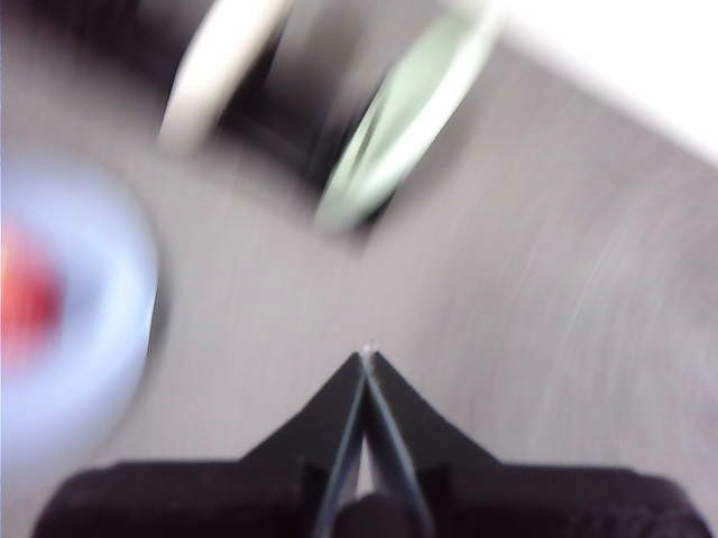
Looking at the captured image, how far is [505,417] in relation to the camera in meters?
0.480

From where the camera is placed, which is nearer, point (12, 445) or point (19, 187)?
point (12, 445)

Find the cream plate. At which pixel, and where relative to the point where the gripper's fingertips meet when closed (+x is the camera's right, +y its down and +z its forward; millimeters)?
(219, 67), offset (-104, -166, 221)

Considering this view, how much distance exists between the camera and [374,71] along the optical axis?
1.999ft

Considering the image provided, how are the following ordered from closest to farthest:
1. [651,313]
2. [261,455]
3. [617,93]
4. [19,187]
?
[261,455], [19,187], [651,313], [617,93]

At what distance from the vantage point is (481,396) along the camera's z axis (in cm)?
48.2

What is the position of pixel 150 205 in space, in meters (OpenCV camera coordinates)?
(-0.197, -0.056, 0.461)

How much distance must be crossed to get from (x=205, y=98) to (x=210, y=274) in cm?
15.2

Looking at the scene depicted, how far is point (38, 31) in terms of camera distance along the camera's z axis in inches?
19.20

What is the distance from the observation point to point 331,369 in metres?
0.449

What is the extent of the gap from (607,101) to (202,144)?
22.67 inches

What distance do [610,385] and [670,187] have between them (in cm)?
33.3

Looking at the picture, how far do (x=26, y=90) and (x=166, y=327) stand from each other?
263mm

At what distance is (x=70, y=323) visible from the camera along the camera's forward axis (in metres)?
0.400

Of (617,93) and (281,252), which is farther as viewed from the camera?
(617,93)

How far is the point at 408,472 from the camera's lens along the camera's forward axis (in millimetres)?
77

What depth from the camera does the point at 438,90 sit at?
0.354 metres

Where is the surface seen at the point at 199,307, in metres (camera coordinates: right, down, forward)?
(-0.145, 0.035, 0.436)

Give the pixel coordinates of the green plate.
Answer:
(393, 124)
